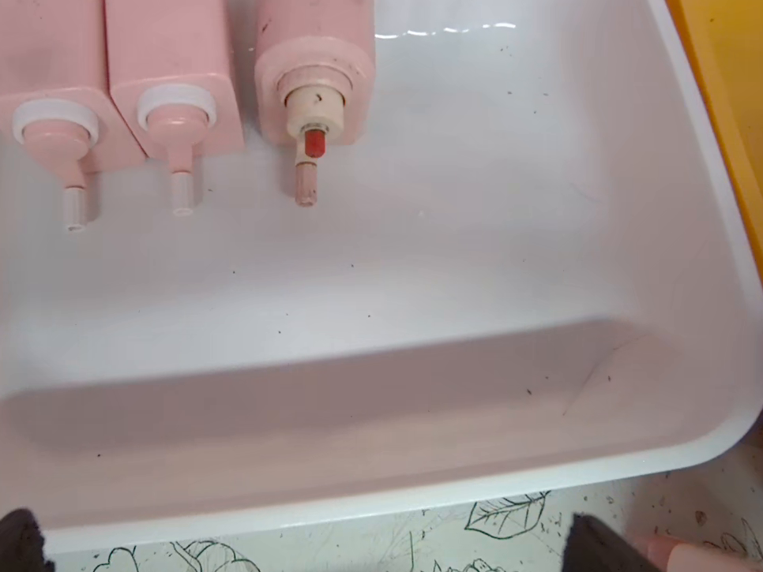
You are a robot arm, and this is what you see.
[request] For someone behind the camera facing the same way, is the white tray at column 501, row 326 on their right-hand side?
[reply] yes
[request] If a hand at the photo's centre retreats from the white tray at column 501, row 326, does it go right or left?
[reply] left
